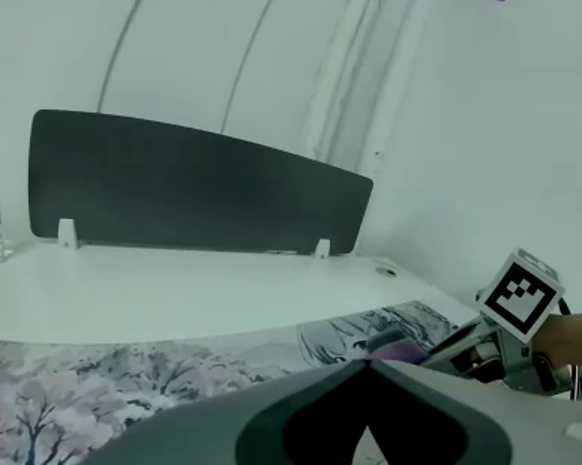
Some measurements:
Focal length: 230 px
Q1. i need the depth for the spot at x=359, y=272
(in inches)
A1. Around 23.3 inches

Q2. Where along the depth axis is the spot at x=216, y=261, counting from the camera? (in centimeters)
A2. Around 49.8 centimeters

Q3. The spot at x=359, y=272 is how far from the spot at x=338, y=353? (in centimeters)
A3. Around 33.8 centimeters

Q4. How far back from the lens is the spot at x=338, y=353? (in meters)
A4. Around 0.283 meters

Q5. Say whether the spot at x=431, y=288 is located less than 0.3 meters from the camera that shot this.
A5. No

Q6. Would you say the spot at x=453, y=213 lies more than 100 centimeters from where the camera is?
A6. No

